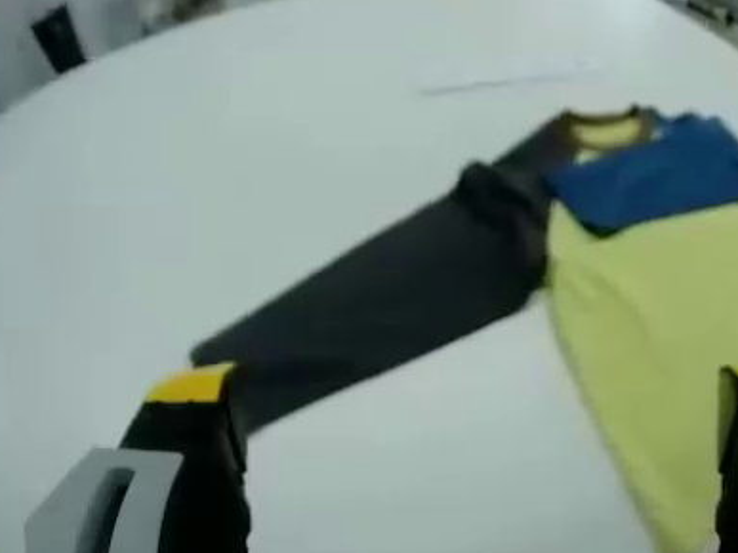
How far off is the spot at pixel (241, 225) from whoever took this picture in cm?
The distance between the lens and the spot at pixel (241, 225) is 39.2 centimeters.
Guess how far the spot at pixel (494, 304) is from the lens. Measure in cm.
In camera coordinates, the spot at pixel (494, 304) has a depth of 30.0 centimeters.
need distance the spot at pixel (447, 20) to the spot at pixel (706, 189)
Measure in cm.
Going straight from the spot at pixel (447, 20) to the spot at pixel (706, 189) covers 55.1 centimeters.
What's the length of the vector from the spot at pixel (328, 140) to the spot at pixel (241, 225) in cm?
From the spot at pixel (328, 140) to the spot at pixel (241, 225) it is 14.7 centimeters.
Could you estimate how much farther the spot at pixel (447, 20) is from the camera than the spot at pixel (706, 189) in cm?
Behind the spot at pixel (706, 189), at a greater camera distance, sits the spot at pixel (447, 20), by 31.5 centimeters.
Checking: how far is the spot at pixel (328, 140) from my camera right now in cm?
The spot at pixel (328, 140) is at a depth of 45.1 centimeters.
Estimate the camera's range to the spot at pixel (477, 136). Measure in cm.
Along the camera's viewing axis, the spot at pixel (477, 136) is 41.8 centimeters out.
